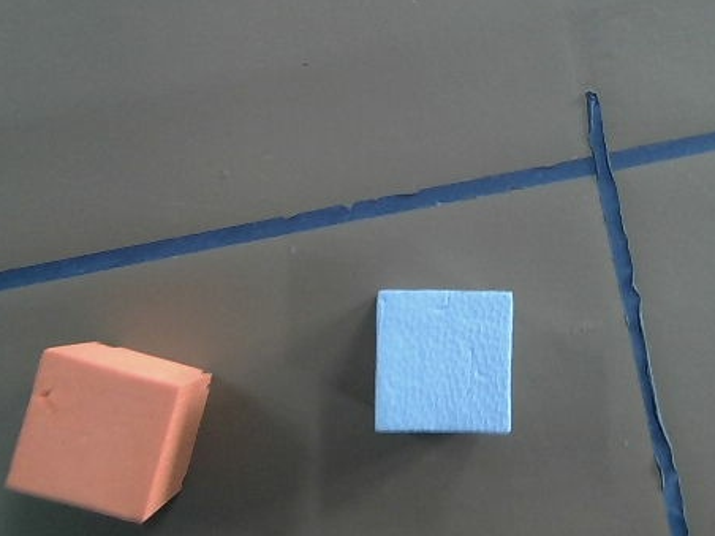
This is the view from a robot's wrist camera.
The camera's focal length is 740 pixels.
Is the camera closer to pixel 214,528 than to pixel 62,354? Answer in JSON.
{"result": false}

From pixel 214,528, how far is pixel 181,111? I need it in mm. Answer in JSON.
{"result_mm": 217}

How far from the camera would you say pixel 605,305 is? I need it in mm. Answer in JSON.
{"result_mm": 381}

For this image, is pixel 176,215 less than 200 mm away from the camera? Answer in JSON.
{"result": false}

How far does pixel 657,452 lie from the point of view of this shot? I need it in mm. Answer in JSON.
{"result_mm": 378}

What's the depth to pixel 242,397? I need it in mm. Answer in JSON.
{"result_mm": 383}

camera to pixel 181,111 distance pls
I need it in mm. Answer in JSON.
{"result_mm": 388}

